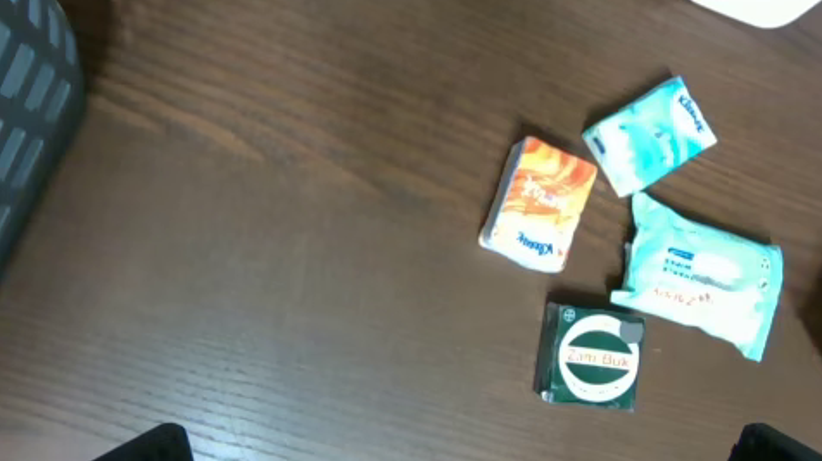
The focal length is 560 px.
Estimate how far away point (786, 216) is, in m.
0.424
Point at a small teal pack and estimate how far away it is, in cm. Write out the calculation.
Location: (653, 135)
Opposite edges: (601, 168), (698, 108)
Apparent size = √((698 − 601)² + (168 − 108)²) = 114 px
Real size ≈ 7.7 cm
Depth = focal length × real size / apparent size = 560 × 7.7 / 114 = 37.8 cm
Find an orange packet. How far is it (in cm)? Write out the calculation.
Location: (546, 185)
Opposite edges: (518, 260), (559, 150)
Apparent size = √((559 − 518)² + (260 − 150)²) = 117 px
Real size ≈ 7.4 cm
Depth = focal length × real size / apparent size = 560 × 7.4 / 117 = 35.4 cm
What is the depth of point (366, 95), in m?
0.356
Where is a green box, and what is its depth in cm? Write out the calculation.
Location: (593, 337)
Opposite edges: (539, 351), (640, 364)
Apparent size = √((640 − 539)² + (364 − 351)²) = 102 px
Real size ≈ 6.6 cm
Depth = focal length × real size / apparent size = 560 × 6.6 / 102 = 36.2 cm
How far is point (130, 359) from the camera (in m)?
0.323
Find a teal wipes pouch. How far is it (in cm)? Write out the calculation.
Location: (703, 275)
Opposite edges: (631, 250), (775, 308)
Apparent size = √((775 − 631)² + (308 − 250)²) = 155 px
Real size ≈ 10.9 cm
Depth = focal length × real size / apparent size = 560 × 10.9 / 155 = 39.4 cm
